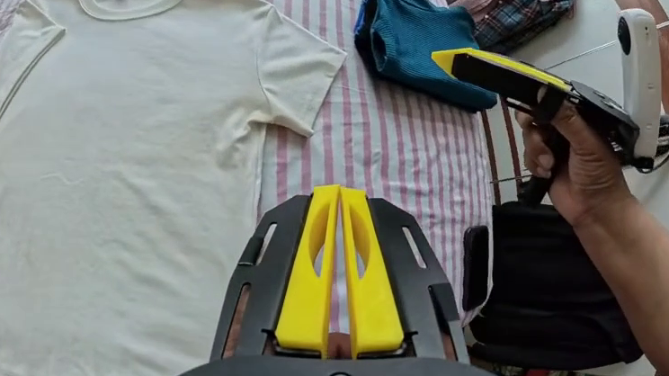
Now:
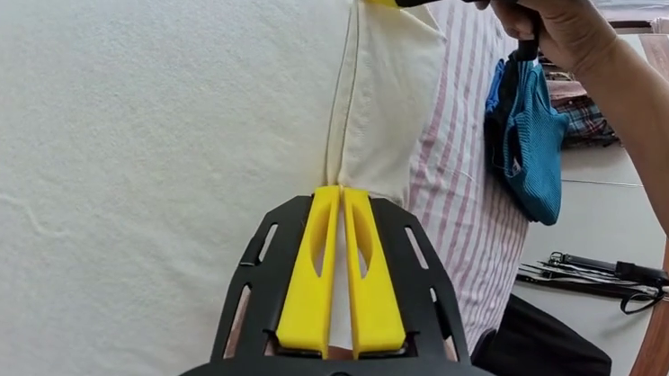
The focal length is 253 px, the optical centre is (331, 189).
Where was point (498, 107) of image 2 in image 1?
[363, 28]
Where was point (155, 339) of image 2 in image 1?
[127, 226]
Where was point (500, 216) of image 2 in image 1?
[415, 111]
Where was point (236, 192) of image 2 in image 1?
[155, 136]
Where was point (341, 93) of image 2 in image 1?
[199, 71]
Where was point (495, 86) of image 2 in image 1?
[361, 16]
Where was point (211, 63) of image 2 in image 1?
[130, 86]
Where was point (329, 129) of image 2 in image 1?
[197, 91]
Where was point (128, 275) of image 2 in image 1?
[111, 191]
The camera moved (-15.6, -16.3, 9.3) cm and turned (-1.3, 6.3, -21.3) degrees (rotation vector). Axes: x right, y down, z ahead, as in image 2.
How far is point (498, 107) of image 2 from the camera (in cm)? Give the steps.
Match in image 1: (363, 28)
Lens distortion: too large to triangulate
Estimated depth ≈ 36.9 cm
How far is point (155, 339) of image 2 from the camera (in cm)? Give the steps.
Match in image 1: (127, 226)
Lens distortion: too large to triangulate
Estimated depth ≈ 13.1 cm
